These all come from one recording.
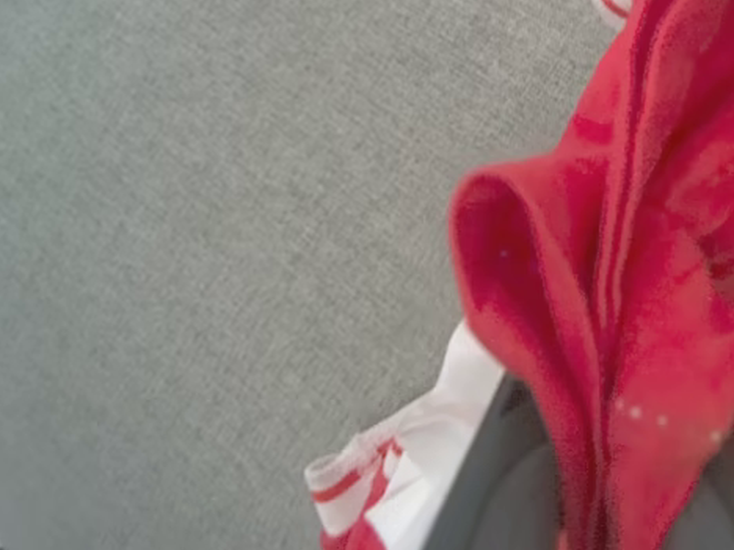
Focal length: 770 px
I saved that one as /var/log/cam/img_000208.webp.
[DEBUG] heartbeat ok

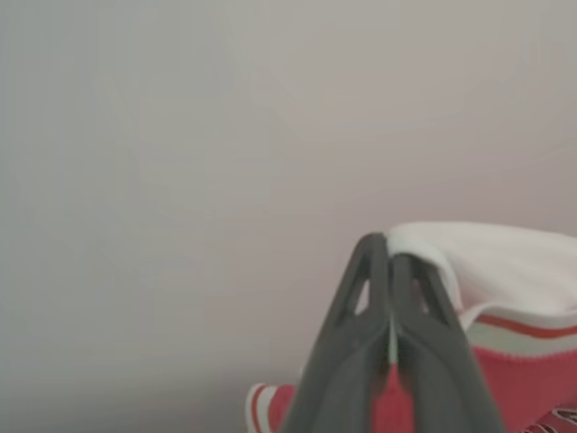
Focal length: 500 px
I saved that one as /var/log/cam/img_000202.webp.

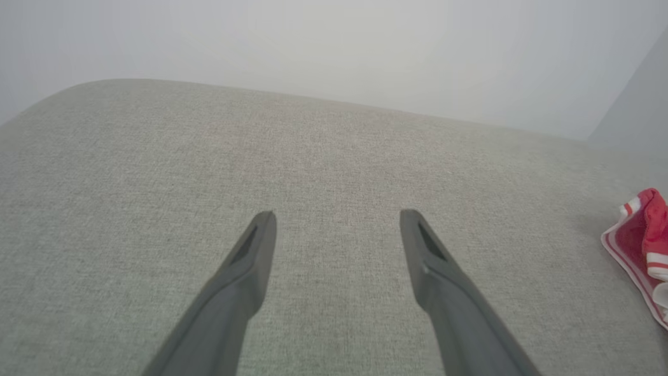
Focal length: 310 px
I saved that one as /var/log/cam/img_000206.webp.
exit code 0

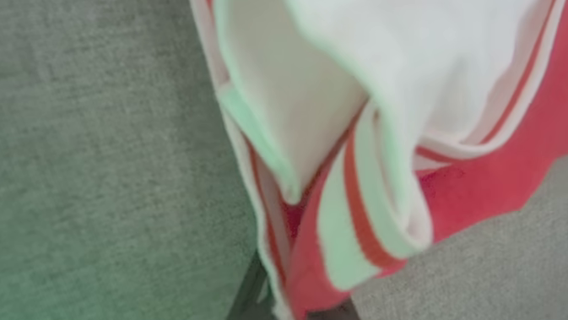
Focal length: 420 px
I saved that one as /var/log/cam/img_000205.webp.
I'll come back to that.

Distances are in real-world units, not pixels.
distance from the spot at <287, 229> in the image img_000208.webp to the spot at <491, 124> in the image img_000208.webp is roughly 0.06 meters
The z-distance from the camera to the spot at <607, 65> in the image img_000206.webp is 0.58 meters.
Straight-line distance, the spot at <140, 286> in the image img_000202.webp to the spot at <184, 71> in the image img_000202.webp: 0.14 meters.
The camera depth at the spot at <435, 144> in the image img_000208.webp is 0.19 meters.
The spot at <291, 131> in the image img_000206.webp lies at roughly 0.33 meters from the camera.
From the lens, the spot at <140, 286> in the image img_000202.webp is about 0.35 meters away.
